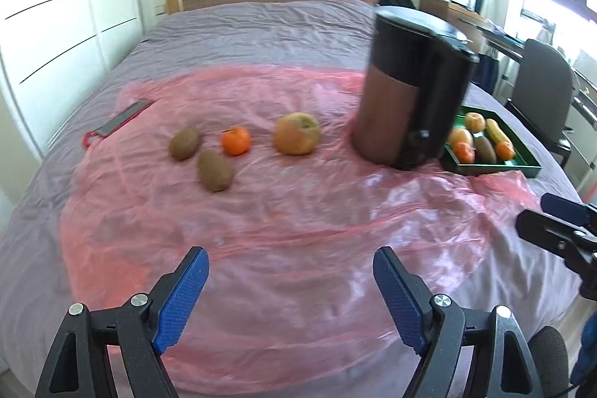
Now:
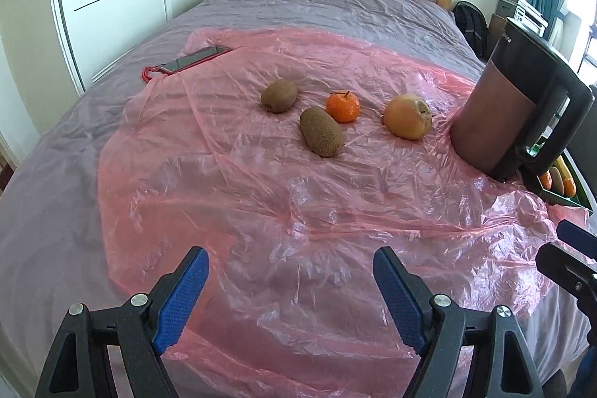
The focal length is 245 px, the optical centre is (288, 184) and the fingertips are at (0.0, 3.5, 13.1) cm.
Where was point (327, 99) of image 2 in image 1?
[221, 138]
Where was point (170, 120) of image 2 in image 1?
[104, 183]
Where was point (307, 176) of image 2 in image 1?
[198, 212]
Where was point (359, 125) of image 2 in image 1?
[251, 154]
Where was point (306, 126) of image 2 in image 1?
[200, 168]
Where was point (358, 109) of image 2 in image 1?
[248, 139]
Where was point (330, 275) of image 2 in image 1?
[216, 287]
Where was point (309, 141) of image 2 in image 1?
[203, 181]
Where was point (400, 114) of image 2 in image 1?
[285, 135]
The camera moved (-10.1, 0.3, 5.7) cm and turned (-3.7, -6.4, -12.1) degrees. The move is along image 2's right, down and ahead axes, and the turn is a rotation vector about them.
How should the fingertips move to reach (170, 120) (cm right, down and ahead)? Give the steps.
Same point in image 1: (104, 183)
Lens distortion: too large to triangulate
Estimated depth ≈ 29.8 cm
Right of the camera ≈ -16.1 cm
Down from the camera ≈ -8.8 cm
From the fingertips = (right, down, depth) − fingertips = (-16.1, -8.8, 29.8) − (0.0, 3.5, 13.1) = (-16.1, -12.3, 16.7) cm
Would the fingertips close on that exact spot? no
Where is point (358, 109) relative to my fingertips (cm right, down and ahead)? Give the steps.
Same point in image 1: (248, 139)
Lens distortion: too large to triangulate
Estimated depth ≈ 32.0 cm
Right of the camera ≈ 9.8 cm
Down from the camera ≈ -10.5 cm
From the fingertips = (right, down, depth) − fingertips = (9.8, -10.5, 32.0) − (0.0, 3.5, 13.1) = (9.8, -14.0, 18.9) cm
Would the fingertips close on that exact spot? no
